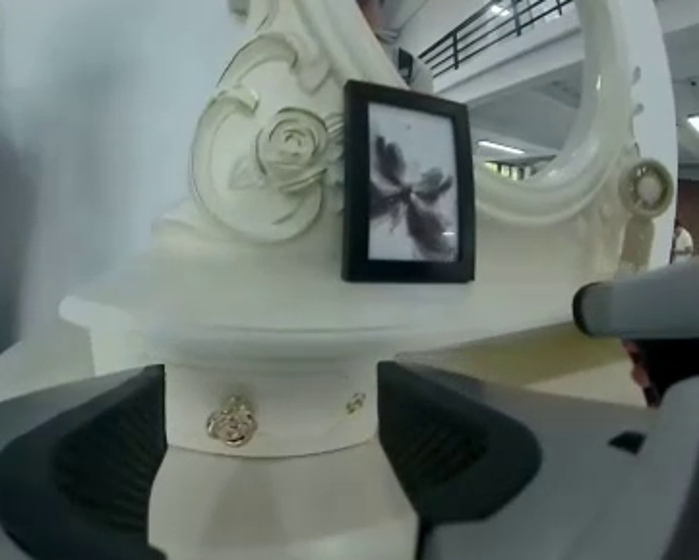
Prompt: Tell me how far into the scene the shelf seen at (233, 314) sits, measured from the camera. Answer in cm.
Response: Approximately 13.8 cm

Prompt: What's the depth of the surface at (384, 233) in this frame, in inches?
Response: Approximately 8.9 in

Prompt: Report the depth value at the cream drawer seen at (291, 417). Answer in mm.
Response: Approximately 163 mm

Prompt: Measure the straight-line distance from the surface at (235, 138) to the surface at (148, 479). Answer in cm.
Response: Approximately 23.0 cm

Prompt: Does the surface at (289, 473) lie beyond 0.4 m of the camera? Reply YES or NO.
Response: NO

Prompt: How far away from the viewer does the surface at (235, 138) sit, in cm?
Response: Approximately 20.7 cm

